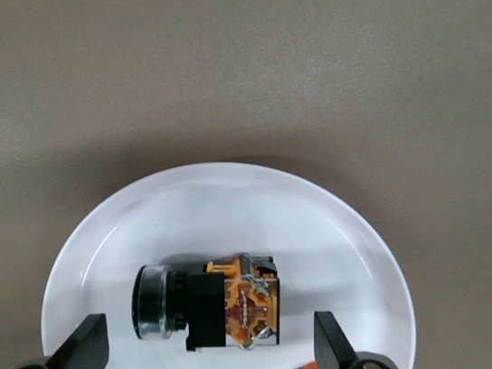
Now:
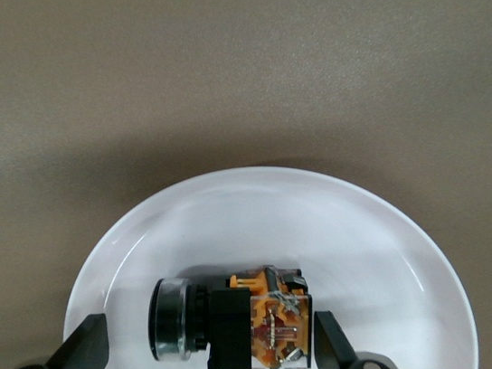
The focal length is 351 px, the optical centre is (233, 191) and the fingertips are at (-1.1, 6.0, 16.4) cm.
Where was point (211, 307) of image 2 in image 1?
[189, 290]
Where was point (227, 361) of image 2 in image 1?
[204, 338]
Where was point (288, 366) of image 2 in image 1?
[259, 343]
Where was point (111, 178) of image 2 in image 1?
[89, 171]
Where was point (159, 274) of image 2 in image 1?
[138, 260]
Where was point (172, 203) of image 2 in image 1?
[146, 194]
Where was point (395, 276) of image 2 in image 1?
[349, 267]
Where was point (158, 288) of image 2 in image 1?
[141, 273]
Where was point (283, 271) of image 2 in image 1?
[257, 258]
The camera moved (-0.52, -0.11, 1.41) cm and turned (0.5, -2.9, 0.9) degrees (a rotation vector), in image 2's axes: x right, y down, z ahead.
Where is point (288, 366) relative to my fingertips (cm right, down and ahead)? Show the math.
Match in image 1: (259, 343)
Lens distortion: small
Corrected for the turn = (259, 343) rotated by (-0.5, 2.9, -0.9) degrees = (280, 347)
Disparity in y = 347 - 366 = -19 px
Pixels from centre = 347 - 191 = 156 px
Depth = (focal length · move down - pixels from centre · move ahead) / disparity = (351 · (-0.11) - 156 · 1.41) / (-19) = (-38.61 - 219.96) / (-19) = -258.57 / (-19) = 13.6 cm
Right of the camera = (x - centre x) · depth / focal length = (288 - 233) · 13.6 / 351 = 2.1 cm
Down from the camera = (y - centre y) · depth / focal length = (366 - 191) · 13.6 / 351 = 6.8 cm
Offset = (right, down, depth) - fingertips = (2.1, 6.8, 13.6) - (-1.1, 6.0, 16.4) = (3.2, 0.8, -2.8) cm
Between the fingers? maybe
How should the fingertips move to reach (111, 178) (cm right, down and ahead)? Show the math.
Match in image 1: (89, 171)
Lens distortion: small
Corrected for the turn = (89, 171) rotated by (-0.5, 2.9, -0.9) degrees = (109, 177)
Disparity in x = 109 - 111 = -2 px, too small to triangulate
Estimated depth ≈ 16.5 cm
Right of the camera = (x - centre x) · depth / focal length = (111 - 233) · 16.5 / 351 = -5.7 cm
Down from the camera = (y - centre y) · depth / focal length = (178 - 191) · 16.5 / 351 = -0.6 cm
Offset = (right, down, depth) - fingertips = (-5.7, -0.6, 16.5) - (-1.1, 6.0, 16.4) = (-4.6, -6.6, 0.1) cm
Between the fingers? no
